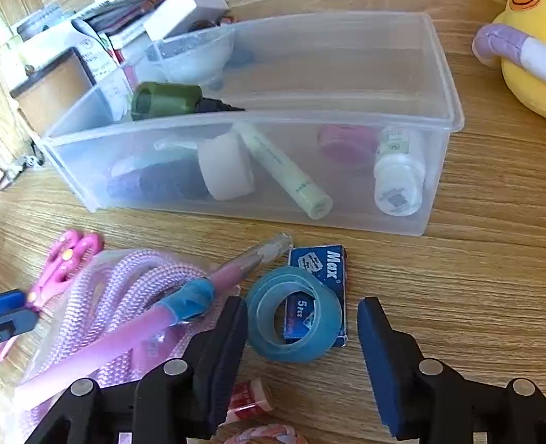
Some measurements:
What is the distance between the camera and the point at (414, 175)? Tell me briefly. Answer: Estimated at 12.3 cm.
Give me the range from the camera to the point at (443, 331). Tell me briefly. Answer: 12.0 cm or so.
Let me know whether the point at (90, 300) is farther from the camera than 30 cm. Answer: No.
